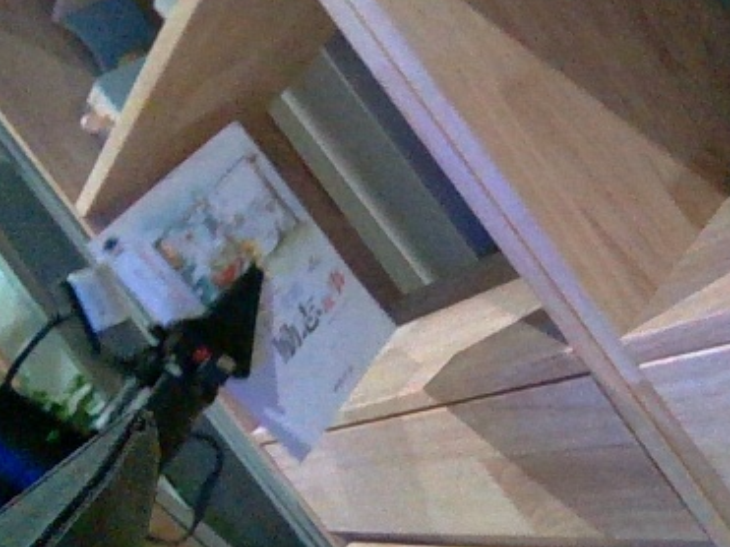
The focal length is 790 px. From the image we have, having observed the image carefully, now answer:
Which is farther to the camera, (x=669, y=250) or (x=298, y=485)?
(x=298, y=485)

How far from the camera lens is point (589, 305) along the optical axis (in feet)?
1.398

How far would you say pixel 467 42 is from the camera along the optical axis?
43.2 cm

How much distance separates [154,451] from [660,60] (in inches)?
19.79

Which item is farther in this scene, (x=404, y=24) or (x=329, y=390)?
(x=329, y=390)

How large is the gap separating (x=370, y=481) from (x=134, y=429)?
2.276ft

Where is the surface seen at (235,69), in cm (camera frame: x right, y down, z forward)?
(-11.7, -18.5, 71.3)

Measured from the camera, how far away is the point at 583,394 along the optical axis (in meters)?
0.473

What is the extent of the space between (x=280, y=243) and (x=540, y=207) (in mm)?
279

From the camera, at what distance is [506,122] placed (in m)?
0.430

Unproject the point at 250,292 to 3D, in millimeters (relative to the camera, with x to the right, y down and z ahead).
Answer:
(-88, 14, 616)

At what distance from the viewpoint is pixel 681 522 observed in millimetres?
479

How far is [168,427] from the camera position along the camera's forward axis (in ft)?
1.763

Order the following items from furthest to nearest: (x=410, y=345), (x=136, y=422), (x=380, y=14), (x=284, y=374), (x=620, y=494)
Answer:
(x=410, y=345) → (x=284, y=374) → (x=620, y=494) → (x=380, y=14) → (x=136, y=422)

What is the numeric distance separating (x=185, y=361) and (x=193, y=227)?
104 millimetres

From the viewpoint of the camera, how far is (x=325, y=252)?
0.674 meters

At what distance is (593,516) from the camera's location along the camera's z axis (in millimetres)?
543

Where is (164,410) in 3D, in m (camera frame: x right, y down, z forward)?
(-0.135, 0.093, 0.539)

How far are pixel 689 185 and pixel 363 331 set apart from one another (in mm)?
300

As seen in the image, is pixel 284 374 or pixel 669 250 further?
pixel 284 374

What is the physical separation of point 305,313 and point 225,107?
286 millimetres

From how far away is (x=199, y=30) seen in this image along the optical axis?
1.852 feet

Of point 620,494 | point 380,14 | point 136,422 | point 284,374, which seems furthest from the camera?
point 284,374
